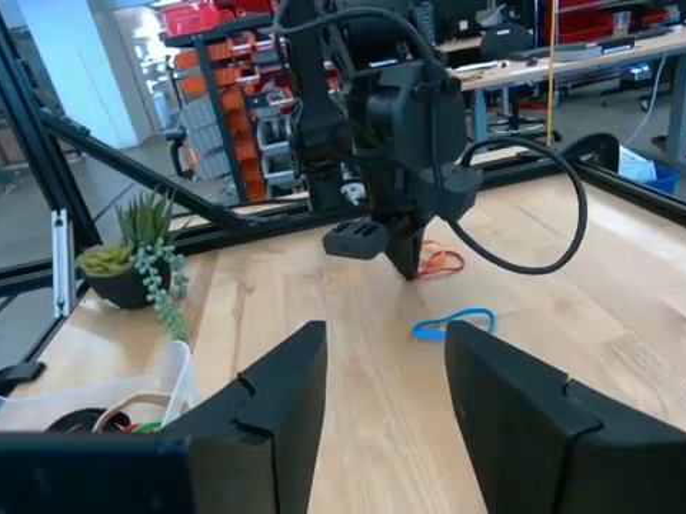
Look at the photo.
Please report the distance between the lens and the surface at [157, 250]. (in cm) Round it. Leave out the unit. 54
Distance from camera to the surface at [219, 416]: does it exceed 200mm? no
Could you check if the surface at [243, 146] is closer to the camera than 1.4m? no
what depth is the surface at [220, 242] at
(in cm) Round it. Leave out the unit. 68
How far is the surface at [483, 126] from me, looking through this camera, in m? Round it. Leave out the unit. 2.40
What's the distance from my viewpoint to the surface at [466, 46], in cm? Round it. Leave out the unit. 337
